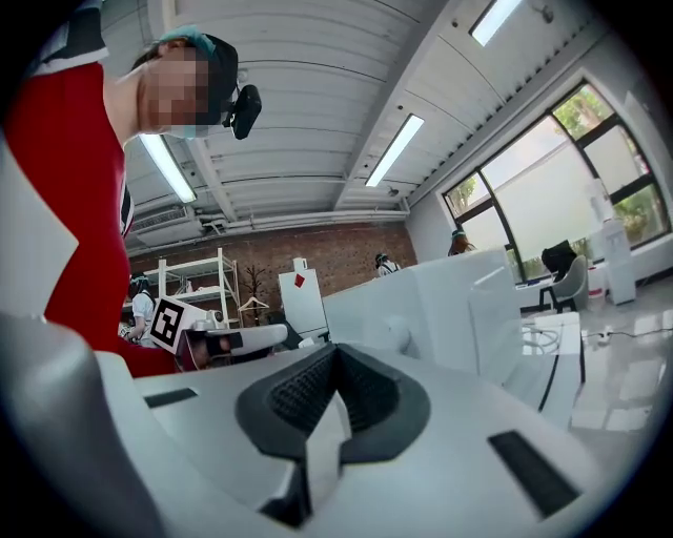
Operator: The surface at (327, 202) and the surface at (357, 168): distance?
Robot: 104 cm
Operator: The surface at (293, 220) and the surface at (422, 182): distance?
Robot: 264 cm
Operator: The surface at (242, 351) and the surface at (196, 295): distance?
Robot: 235 cm
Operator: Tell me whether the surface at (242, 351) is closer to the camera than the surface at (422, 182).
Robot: Yes
